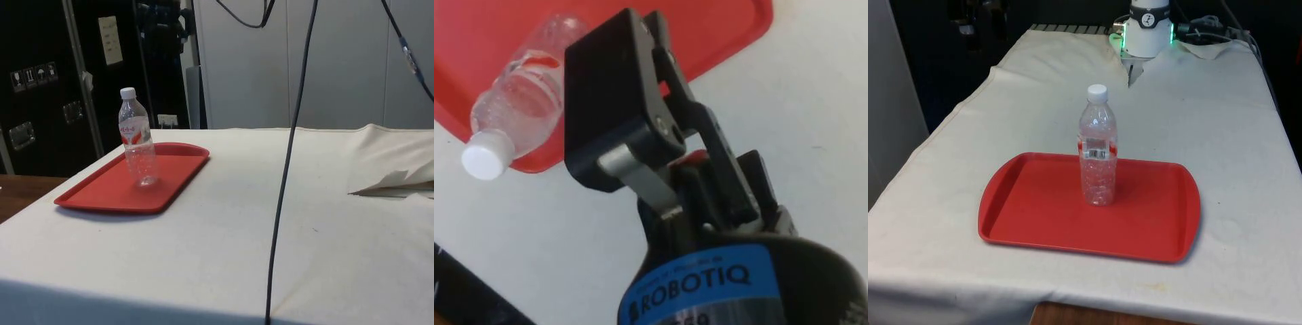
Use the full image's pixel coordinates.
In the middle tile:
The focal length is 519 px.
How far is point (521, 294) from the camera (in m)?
0.82
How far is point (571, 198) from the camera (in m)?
0.68
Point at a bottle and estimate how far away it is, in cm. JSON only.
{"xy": [526, 98], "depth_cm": 39.6}
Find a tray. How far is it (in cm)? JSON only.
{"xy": [463, 4], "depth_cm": 54.3}
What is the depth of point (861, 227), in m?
0.64
